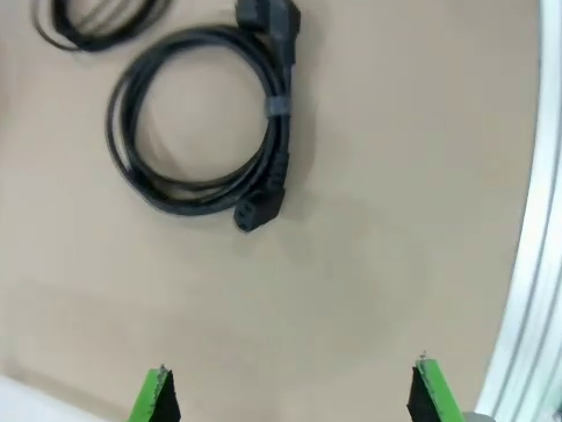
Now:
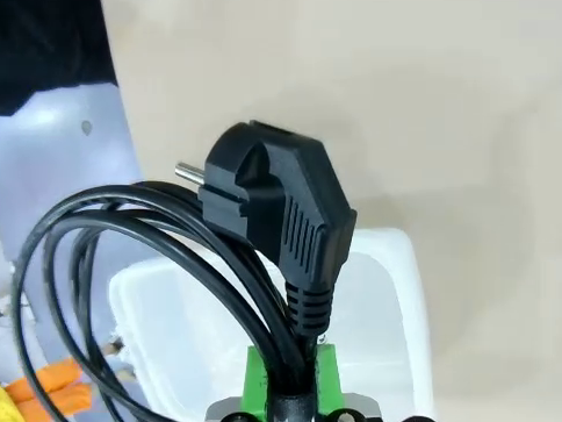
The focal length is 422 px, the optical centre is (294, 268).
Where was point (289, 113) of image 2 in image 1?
[88, 314]
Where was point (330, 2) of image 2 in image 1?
[142, 231]
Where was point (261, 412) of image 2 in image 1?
on the gripper
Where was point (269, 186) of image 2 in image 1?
moved
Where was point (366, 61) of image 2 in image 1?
[160, 306]
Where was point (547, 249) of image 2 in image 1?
out of view
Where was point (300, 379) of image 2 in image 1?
moved
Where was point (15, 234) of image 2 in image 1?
out of view
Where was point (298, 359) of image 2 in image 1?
moved
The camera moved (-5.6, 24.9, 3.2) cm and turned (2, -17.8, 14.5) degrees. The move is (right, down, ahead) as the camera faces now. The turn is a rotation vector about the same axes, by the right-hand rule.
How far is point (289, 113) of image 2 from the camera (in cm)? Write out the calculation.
Match in image 1: (88, 314)
Lens distortion: too large to triangulate
Depth by eye ≈ 39.9 cm
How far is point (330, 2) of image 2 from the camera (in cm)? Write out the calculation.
Match in image 1: (142, 231)
Lens distortion: too large to triangulate
Depth by eye ≈ 34.0 cm
